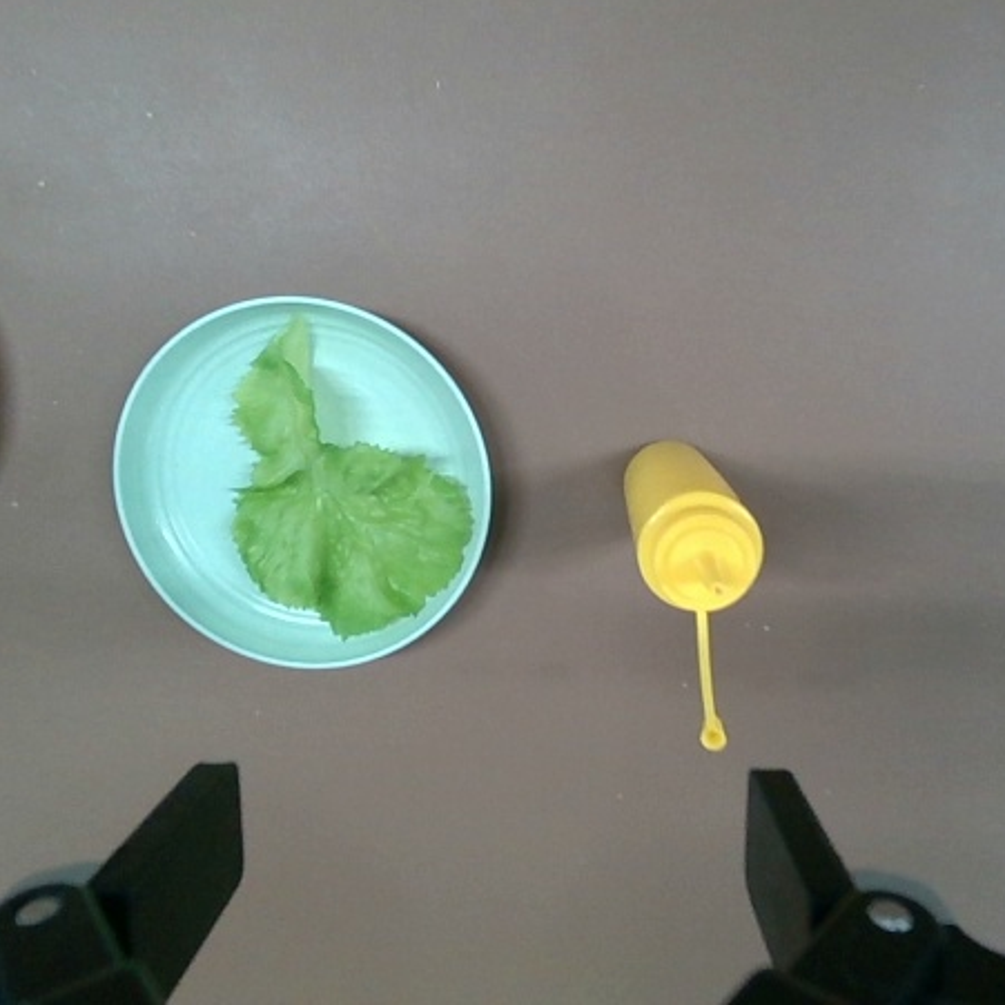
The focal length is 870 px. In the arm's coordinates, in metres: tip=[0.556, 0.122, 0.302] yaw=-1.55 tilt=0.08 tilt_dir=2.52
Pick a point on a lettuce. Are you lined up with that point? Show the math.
Lettuce: pixel (353, 531)
Where the gripper would land: (558, 483)
Error right in the image ≈ -0.108 m
Error up in the image ≈ -0.023 m
Image right, in the arm's axes = (cos(yaw), sin(yaw)) = (cos(-1.55), sin(-1.55)) = (0.021, -1.000)
Image up, in the arm's axes = (-sin(yaw), cos(yaw)) = (1.000, 0.021)
Move = error right · image right + error up · image up = -0.108 · (0.021, -1.000) + (-0.023) · (1.000, 0.021) = (-0.025, 0.108) m
Target = tip + move = (0.556, 0.122) + (-0.025, 0.108) = (0.531, 0.230) m
Length of the move = √((-0.025)² + 0.108²) = 0.111 m
Lined up (within 0.02 m)? 0.111 ≥ 0.02, so no
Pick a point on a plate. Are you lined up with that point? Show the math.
Plate: pixel (386, 393)
Where the gripper would land: (558, 483)
Error right in the image ≈ -0.090 m
Error up in the image ≈ 0.050 m
Image right, in the arm's axes = (cos(yaw), sin(yaw)) = (cos(-1.55), sin(-1.55)) = (0.021, -1.000)
Image up, in the arm's axes = (-sin(yaw), cos(yaw)) = (1.000, 0.021)
Move = error right · image right + error up · image up = -0.090 · (0.021, -1.000) + 0.050 · (1.000, 0.021) = (0.048, 0.091) m
Target = tip + move = (0.556, 0.122) + (0.048, 0.091) = (0.604, 0.213) m
Length of the move = √(0.048² + 0.091²) = 0.103 m
Lined up (within 0.02 m)? 0.103 ≥ 0.02, so no
